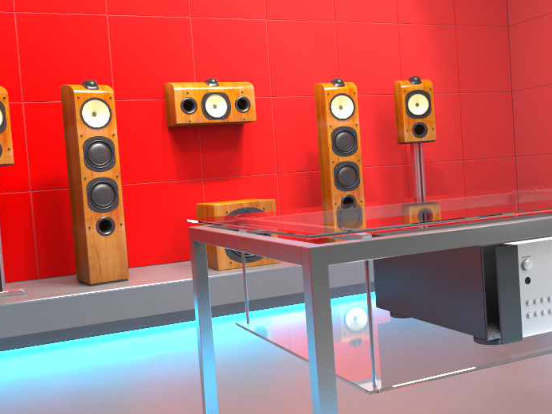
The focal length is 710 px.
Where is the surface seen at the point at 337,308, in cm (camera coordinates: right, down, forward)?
(13, 21, 145)

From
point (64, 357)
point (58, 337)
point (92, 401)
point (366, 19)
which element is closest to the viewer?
point (92, 401)

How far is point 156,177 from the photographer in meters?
4.33

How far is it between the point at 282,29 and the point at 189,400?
2.84 m

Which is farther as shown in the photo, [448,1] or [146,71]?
[448,1]

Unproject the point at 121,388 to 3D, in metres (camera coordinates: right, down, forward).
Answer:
(-0.58, 0.68, 2.69)

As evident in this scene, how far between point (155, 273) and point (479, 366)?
3.14 metres

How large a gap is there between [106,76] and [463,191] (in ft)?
8.73

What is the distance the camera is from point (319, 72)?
4.73m

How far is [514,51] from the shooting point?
5290mm

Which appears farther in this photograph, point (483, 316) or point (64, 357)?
point (64, 357)

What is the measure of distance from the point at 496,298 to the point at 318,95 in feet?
11.1

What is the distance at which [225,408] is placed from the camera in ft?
7.70

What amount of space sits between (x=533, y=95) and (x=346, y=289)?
2215mm

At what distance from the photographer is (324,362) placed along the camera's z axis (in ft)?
2.84

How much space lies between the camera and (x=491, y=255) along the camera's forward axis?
3.40 ft

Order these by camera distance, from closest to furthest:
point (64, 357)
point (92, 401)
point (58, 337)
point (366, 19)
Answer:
point (92, 401)
point (64, 357)
point (58, 337)
point (366, 19)

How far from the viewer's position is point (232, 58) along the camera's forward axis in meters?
4.50

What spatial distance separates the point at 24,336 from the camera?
11.5 ft

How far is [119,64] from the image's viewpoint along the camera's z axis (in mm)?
4239

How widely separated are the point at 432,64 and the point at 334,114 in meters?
1.26

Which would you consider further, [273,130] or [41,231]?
[273,130]

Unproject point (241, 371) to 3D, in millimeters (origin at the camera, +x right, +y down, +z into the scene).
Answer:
(-132, 641, 2770)
